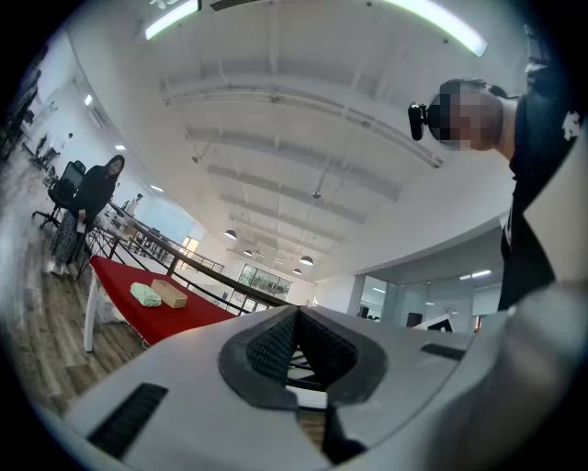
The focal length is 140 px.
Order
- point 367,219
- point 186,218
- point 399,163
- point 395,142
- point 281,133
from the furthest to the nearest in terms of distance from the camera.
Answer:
point 186,218, point 367,219, point 281,133, point 399,163, point 395,142

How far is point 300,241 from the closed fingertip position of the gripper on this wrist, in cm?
610.8

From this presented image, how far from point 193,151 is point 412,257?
239.09 inches

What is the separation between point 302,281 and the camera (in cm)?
656.5

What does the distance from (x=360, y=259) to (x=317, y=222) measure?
199.4 centimetres

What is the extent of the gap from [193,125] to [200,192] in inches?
99.22

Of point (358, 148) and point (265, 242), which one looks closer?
point (358, 148)

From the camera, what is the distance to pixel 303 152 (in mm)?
2647

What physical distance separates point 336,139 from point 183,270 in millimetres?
6627

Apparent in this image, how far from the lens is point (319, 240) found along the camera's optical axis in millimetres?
5690

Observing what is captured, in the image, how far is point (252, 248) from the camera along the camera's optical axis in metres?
6.764

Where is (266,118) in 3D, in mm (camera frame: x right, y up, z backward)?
(-537, 2241, -2146)

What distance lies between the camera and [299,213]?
4.813 m

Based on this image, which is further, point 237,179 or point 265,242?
point 265,242

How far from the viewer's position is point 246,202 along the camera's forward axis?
17.940 feet

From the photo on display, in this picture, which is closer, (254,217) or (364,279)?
(364,279)

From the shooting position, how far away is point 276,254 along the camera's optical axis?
677.7 cm

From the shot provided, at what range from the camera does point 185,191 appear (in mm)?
3904

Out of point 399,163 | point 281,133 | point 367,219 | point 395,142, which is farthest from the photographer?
point 367,219

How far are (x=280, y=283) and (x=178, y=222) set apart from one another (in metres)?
5.297

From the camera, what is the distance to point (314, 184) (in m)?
3.418

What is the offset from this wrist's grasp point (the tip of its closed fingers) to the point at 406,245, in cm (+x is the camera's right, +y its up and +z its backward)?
(183.2, -10.2, -181.8)

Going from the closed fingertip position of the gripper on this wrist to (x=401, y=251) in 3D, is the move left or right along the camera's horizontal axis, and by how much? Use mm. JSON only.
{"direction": "right", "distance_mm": 1799}

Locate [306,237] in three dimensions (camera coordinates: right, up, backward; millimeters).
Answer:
(481, -88, -5870)

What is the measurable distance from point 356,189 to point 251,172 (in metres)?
2.952

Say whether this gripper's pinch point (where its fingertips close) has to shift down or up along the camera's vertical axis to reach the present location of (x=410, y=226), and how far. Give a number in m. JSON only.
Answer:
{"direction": "up", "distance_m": 0.206}

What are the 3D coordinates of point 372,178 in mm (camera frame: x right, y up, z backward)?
(1600, 1195, -2527)
